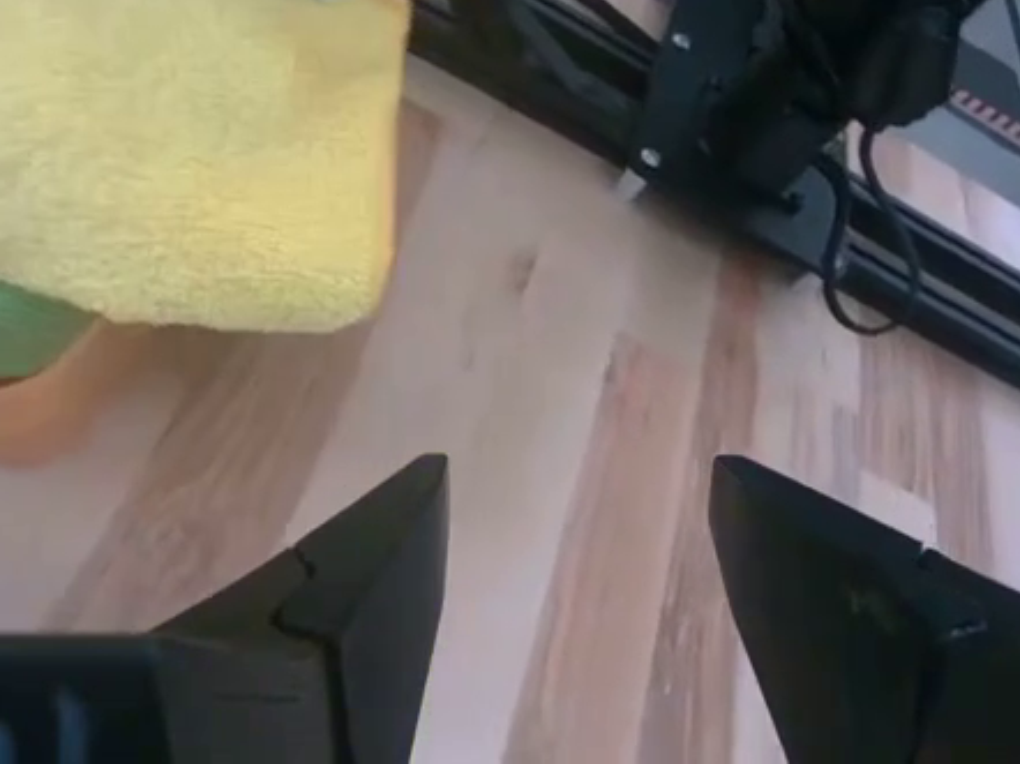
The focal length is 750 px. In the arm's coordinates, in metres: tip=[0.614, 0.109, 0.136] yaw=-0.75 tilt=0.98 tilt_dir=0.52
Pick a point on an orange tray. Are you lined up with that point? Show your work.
Orange tray: at (12, 421)
Where the gripper would land if it went straight down: (351, 653)
Error right in the picture ≈ -0.101 m
Error up in the picture ≈ 0.047 m
Picture right, in the arm's axes = (cos(yaw), sin(yaw)) = (cos(-0.75), sin(-0.75)) = (0.732, -0.682)
Picture up, in the arm's axes = (-sin(yaw), cos(yaw)) = (0.682, 0.732)
Move = error right × picture right + error up × picture up = -0.101 × (0.732, -0.682) + 0.047 × (0.682, 0.732) = (-0.042, 0.103) m
Target = tip + move = (0.614, 0.109) + (-0.042, 0.103) = (0.572, 0.212) m
Length of the move = √((-0.042)² + 0.103²) = 0.111 m
Lined up (within 0.02 m)? 0.111 ≥ 0.02, so no
